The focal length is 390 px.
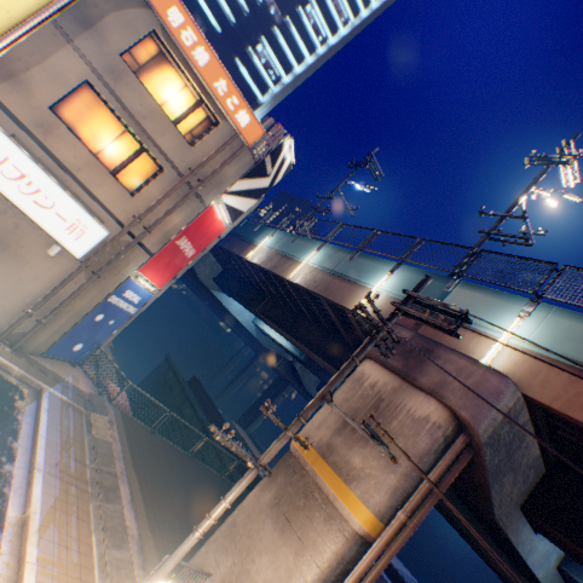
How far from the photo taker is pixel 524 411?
29.2 feet

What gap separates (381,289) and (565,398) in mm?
6764

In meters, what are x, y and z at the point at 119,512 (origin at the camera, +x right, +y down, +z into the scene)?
(-4.68, 6.03, 10.63)

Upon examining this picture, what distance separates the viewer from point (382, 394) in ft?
32.3

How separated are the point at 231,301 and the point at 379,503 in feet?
86.7

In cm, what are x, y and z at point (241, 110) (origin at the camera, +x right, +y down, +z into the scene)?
(-201, -734, 1583)

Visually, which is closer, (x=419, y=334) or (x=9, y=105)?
(x=419, y=334)

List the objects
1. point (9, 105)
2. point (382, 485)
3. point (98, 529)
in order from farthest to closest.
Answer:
point (9, 105), point (98, 529), point (382, 485)

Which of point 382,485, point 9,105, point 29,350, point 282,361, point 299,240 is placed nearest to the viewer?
point 382,485

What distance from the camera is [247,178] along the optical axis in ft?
57.2

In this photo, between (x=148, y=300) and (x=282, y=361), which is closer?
(x=148, y=300)

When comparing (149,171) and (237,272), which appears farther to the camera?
(237,272)

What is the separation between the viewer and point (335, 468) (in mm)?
9167

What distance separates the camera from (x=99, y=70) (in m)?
13.4

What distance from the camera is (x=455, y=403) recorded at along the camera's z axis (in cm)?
854

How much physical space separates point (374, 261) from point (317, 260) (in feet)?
10.7

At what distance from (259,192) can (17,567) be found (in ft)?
52.3

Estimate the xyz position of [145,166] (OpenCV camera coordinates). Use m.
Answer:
(-5.68, -4.89, 15.34)

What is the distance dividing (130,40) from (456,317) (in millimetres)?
14023

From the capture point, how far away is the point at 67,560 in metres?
8.19

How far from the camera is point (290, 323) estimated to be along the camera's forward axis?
21666 millimetres

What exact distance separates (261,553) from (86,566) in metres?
3.79

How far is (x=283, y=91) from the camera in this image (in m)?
45.1
